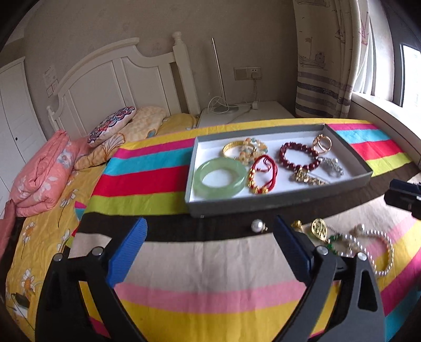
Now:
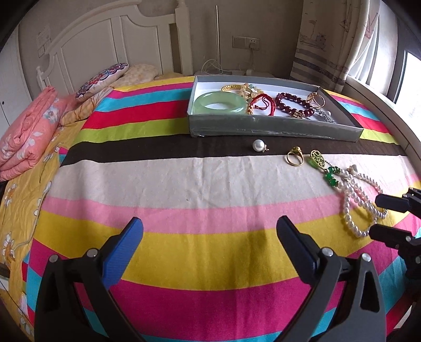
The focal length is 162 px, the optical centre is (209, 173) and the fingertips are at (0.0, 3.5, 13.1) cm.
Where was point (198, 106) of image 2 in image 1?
[198, 182]
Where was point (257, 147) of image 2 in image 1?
[255, 228]
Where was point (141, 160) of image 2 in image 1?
[148, 242]
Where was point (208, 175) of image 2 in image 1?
[207, 262]
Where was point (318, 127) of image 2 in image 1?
[322, 191]
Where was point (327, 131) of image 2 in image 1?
[332, 190]
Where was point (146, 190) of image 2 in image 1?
[155, 272]
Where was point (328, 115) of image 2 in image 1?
[335, 162]
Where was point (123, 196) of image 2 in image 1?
[135, 276]
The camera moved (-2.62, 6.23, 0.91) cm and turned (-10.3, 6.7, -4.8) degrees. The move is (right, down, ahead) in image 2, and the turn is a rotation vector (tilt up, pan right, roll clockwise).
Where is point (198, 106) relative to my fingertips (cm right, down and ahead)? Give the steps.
Same point in image 1: (198, 182)
Lens distortion: too large to triangulate
Estimated depth ≈ 21.0 cm
Right of the camera ≈ -1.6 cm
Down from the camera ≈ -9.2 cm
Offset = (right, down, depth) - fingertips = (-1.6, -9.2, 21.0) - (0.0, 3.5, 13.1) = (-1.6, -12.7, 7.9) cm
Between the fingers? no
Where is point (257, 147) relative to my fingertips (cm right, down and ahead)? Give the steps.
Same point in image 1: (255, 228)
Lens distortion: too large to triangulate
Estimated depth ≈ 17.2 cm
Right of the camera ≈ 5.3 cm
Down from the camera ≈ -2.8 cm
Offset = (right, down, depth) - fingertips = (5.3, -2.8, 17.2) - (0.0, 3.5, 13.1) = (5.3, -6.3, 4.1) cm
Between the fingers? no
